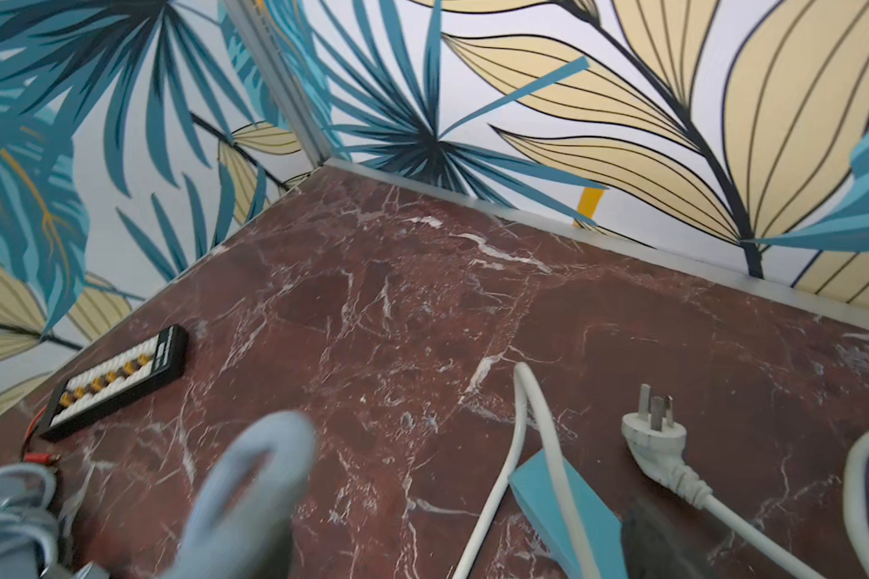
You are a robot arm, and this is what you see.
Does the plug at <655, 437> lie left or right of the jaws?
right

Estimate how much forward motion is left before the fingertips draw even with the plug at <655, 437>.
11.4 cm

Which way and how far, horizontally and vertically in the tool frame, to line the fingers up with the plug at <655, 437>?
11.7 cm to the right, 9.3 cm down

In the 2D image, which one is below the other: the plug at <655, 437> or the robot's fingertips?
the robot's fingertips

